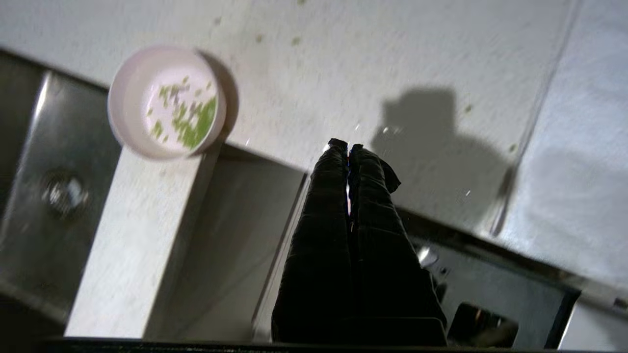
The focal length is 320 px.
Question: How far is pixel [345, 16] from the pale speckled counter located at [368, 63]?
Answer: Looks like 2.1 in.

Question: How far is pixel [497, 145] from pixel [586, 68]?
Answer: Looks like 3.8 in.

Question: How far is pixel [370, 121] from pixel [588, 150]?
Answer: Looks like 7.7 in.

Question: How far is pixel [375, 20] from pixel [529, 246]?
Answer: Looks like 10.4 in.

Question: how far away is the pale speckled counter located at [368, 63] from the camera in this shot
Answer: 12.6 in or so.

Question: what depth is pixel [588, 150] at
Answer: Looks like 11.2 in.

Question: What's the distance from my viewpoint to pixel [497, 145]?
Answer: It's 11.7 in away.

Question: Tell me the distance from the viewpoint to pixel [529, 246].
Answer: The camera is 11.8 in from pixel [529, 246].

